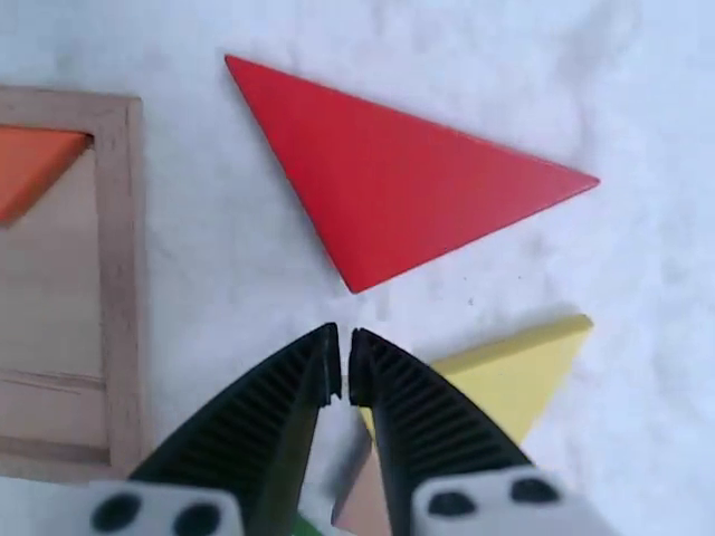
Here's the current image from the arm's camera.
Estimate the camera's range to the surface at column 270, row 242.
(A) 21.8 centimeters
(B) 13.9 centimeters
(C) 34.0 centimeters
B
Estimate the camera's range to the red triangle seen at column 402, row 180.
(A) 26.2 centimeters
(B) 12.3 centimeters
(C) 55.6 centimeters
B
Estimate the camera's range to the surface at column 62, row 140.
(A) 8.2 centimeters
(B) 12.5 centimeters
B
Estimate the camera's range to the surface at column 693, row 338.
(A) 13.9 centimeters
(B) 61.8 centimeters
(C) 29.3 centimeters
A
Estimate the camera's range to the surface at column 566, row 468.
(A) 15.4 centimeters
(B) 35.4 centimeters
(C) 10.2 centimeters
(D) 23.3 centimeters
A
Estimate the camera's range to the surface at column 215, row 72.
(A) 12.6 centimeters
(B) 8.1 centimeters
A
